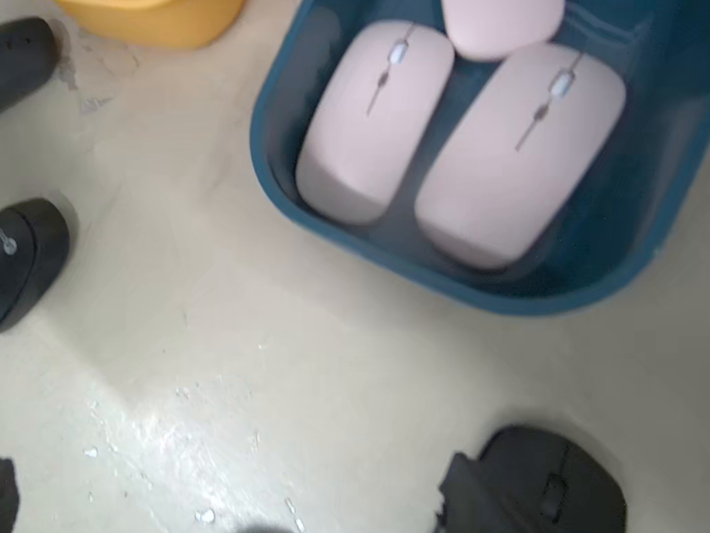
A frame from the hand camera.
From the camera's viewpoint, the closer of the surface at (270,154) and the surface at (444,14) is the surface at (270,154).
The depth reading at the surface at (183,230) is 27.9 cm.
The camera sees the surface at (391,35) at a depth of 26.2 cm.
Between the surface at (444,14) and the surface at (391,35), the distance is 2.9 cm.
